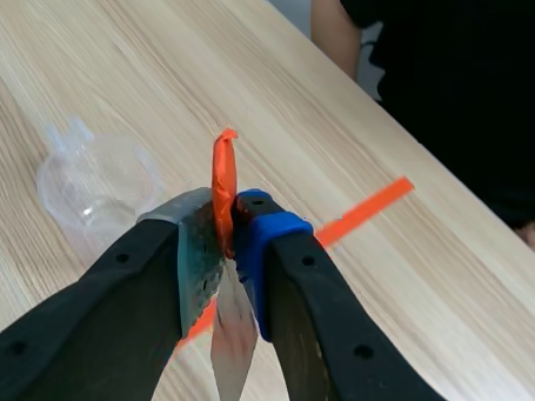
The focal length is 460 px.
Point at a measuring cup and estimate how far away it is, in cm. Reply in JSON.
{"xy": [98, 182], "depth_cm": 45.6}
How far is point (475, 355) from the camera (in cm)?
45.1
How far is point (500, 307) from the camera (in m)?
0.489
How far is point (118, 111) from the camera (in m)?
0.522
